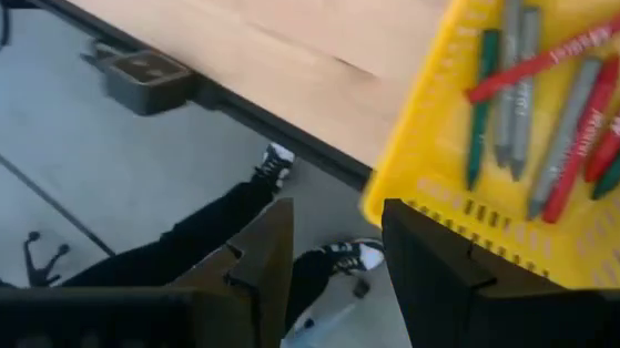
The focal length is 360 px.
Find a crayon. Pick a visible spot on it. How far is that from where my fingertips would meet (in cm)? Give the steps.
Where the fingertips would meet: pixel (341, 212), depth ≈ 10.9 cm
Crayon: pixel (588, 72), depth ≈ 16.1 cm
Forward = object depth - fingertip depth = 16.1 - 10.9 = 5.2 cm
Right of the fingertips ≈ 11.6 cm
Down from the fingertips ≈ -5.4 cm
Straight-line distance = √(forward² + right² + down²) = √(5.2² + 11.6² + (-5.4)²) = 13.8 cm
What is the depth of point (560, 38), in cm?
16.6
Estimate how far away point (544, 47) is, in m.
0.170
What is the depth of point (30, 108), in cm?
211.8
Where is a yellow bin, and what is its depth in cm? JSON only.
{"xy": [600, 249], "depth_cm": 16.4}
